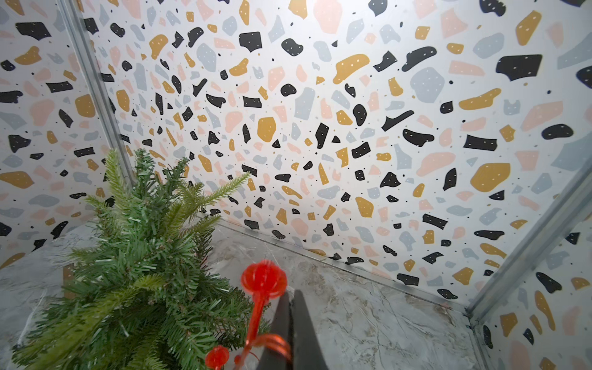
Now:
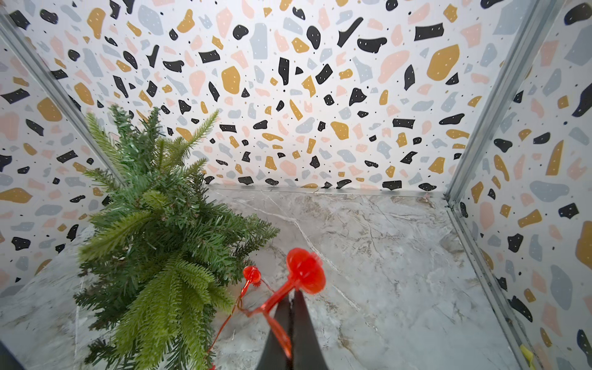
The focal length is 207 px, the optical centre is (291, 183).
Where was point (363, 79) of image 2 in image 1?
[400, 166]
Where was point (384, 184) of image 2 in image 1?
[399, 276]
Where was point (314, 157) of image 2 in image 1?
[330, 225]
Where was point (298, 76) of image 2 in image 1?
[333, 145]
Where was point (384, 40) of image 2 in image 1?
[431, 137]
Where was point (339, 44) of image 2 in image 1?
[384, 128]
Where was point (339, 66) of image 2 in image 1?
[378, 148]
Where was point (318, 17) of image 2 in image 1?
[369, 99]
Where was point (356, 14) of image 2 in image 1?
[408, 107]
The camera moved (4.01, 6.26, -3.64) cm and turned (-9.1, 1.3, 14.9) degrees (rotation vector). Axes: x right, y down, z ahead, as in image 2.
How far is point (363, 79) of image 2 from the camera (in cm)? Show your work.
Match in image 1: (400, 166)
Lens distortion: small, but non-square pixels can throw off triangulation
Depth ≈ 50.1 cm
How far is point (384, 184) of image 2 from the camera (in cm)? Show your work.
Match in image 1: (399, 276)
Lens distortion: small, but non-square pixels can throw off triangulation
Depth ≈ 66.8 cm
